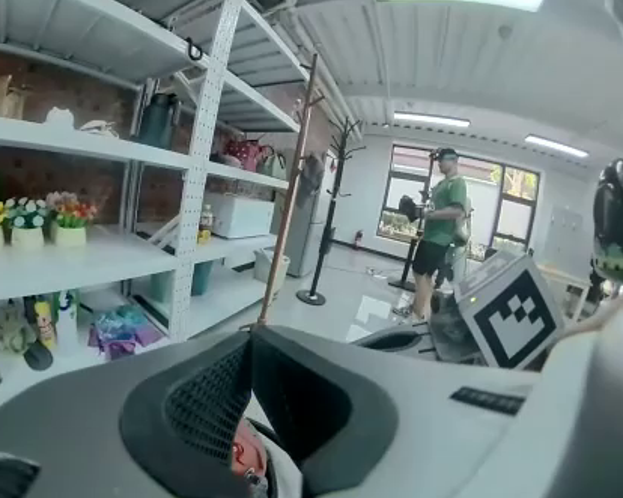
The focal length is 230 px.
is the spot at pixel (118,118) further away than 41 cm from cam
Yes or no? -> Yes
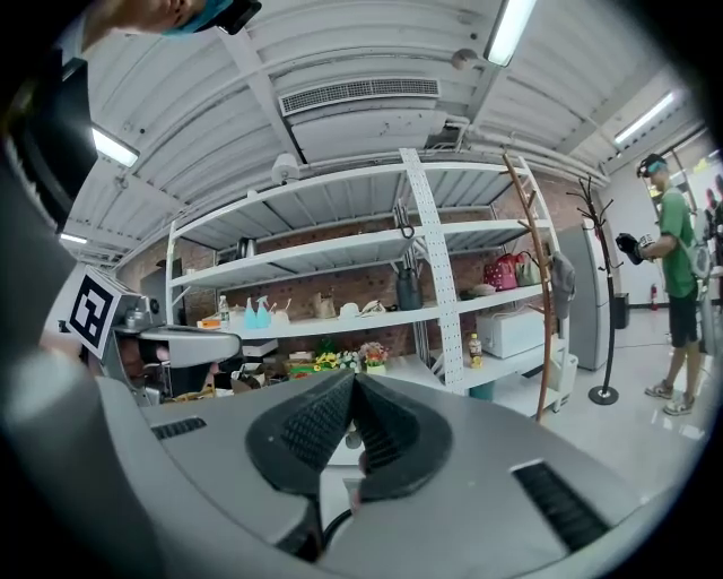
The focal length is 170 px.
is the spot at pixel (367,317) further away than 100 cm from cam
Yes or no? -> No
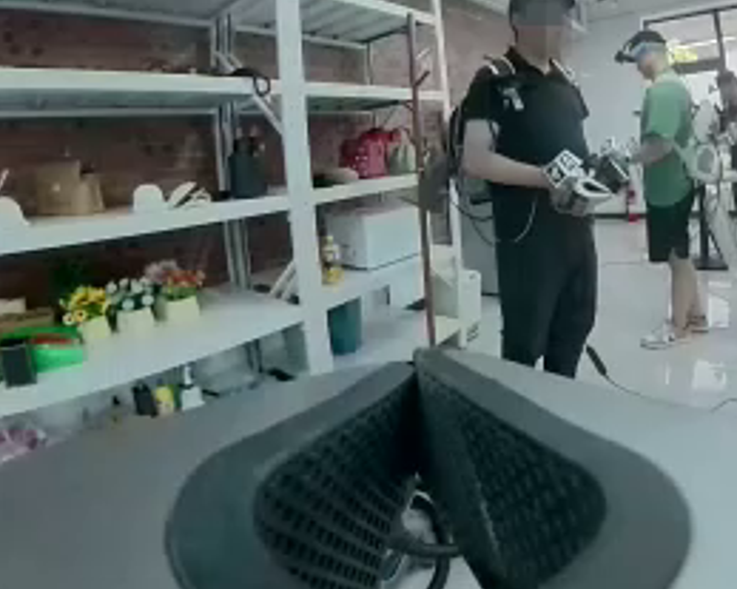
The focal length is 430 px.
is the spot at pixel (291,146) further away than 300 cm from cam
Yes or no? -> No
